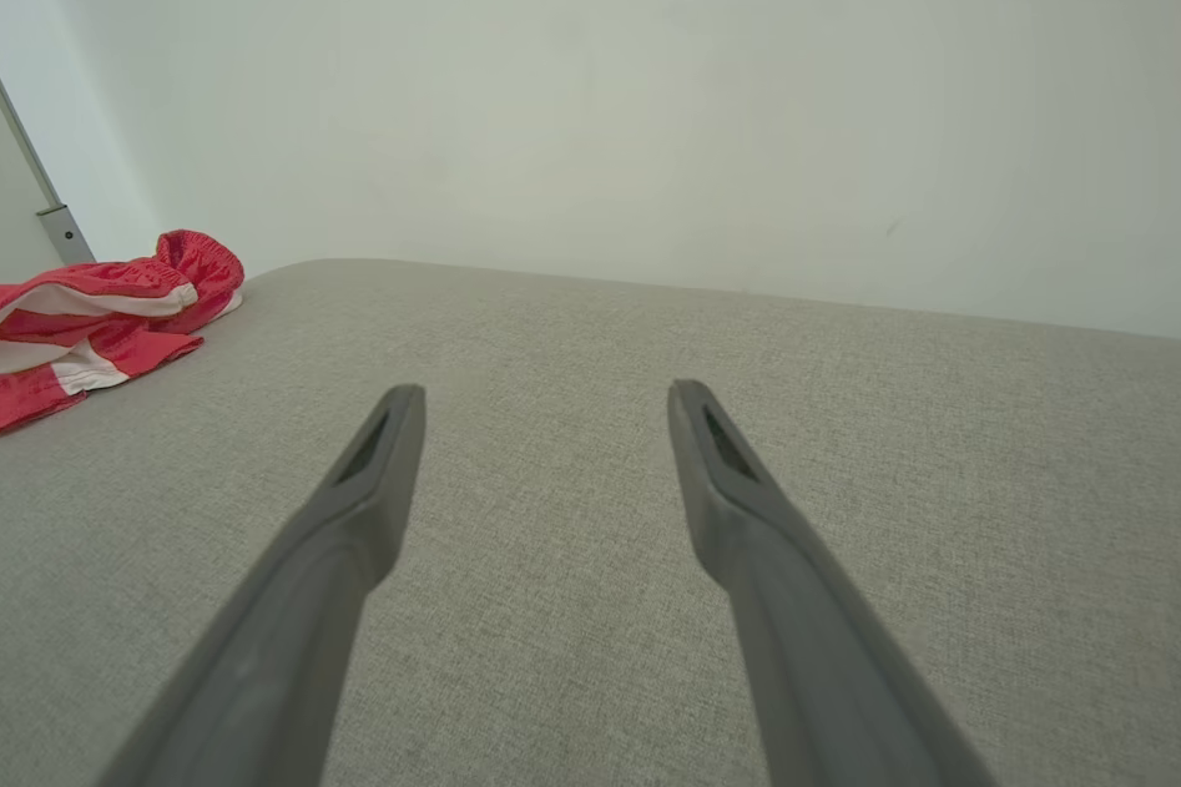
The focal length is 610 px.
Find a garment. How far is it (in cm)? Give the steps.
Position in the image: (81, 327)
Edge pixels: (53, 271), (99, 388)
Size in pixels = √((99 - 53)² + (388 - 271)²) = 126 px
Physical size ≈ 8.1 cm
Distance = focal length × physical size / size in pixels = 610 × 8.1 / 126 = 39.2 cm
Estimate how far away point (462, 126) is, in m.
0.642
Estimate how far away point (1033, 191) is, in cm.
43.6
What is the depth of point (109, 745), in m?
0.197
